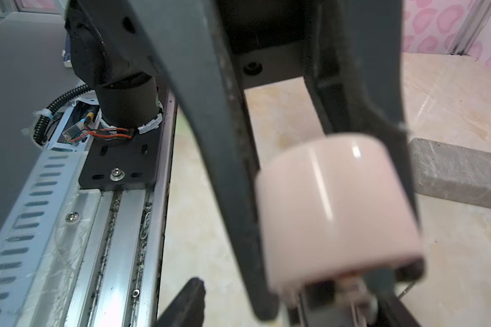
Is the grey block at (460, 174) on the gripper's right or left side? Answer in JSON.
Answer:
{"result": "right"}
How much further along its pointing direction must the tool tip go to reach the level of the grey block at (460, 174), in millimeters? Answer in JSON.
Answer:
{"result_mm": 212}
